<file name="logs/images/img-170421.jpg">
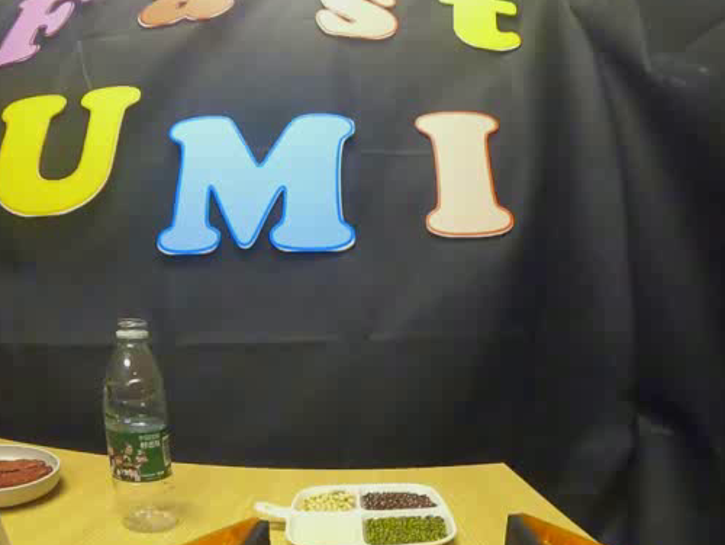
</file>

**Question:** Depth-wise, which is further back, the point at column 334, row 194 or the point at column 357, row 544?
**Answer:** point at column 334, row 194

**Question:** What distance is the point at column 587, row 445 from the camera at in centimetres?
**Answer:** 77.7

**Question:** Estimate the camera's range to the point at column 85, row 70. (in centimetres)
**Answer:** 81.0

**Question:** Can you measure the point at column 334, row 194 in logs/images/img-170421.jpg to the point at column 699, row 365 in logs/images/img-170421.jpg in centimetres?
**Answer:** 71.5

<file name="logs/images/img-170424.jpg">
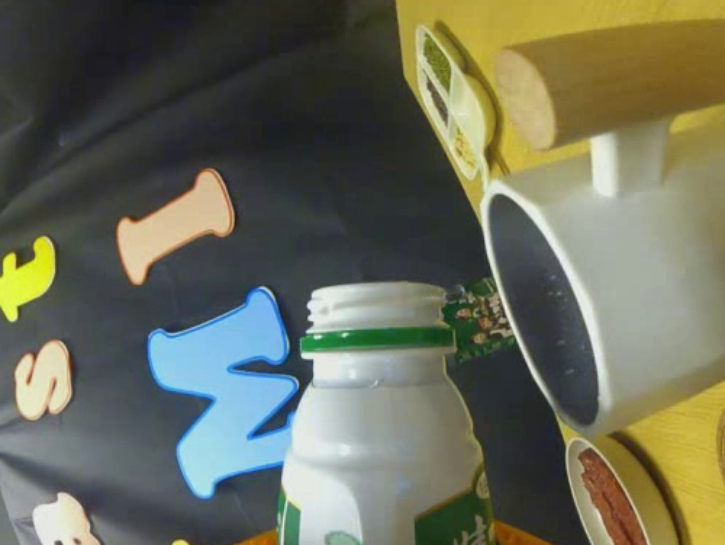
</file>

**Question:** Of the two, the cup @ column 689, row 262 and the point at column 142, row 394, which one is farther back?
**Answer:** point at column 142, row 394

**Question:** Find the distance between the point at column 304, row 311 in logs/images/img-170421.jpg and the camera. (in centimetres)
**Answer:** 78.6

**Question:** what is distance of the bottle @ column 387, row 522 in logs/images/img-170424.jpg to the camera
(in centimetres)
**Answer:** 8.5

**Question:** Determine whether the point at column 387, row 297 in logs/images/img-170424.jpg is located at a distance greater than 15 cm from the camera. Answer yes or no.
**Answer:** No

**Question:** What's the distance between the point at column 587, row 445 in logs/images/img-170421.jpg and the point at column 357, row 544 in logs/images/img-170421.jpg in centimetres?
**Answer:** 64.7

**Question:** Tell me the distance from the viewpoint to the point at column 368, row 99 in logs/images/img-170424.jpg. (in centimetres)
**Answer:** 91.0

